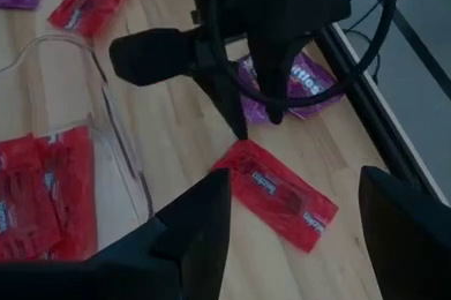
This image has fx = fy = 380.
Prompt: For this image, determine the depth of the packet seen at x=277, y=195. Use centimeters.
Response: Somewhere near 33.2 centimeters.

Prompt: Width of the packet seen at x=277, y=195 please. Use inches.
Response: Just about 2.0 inches.

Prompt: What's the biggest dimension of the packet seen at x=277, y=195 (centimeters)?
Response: My estimate is 10.9 centimeters.

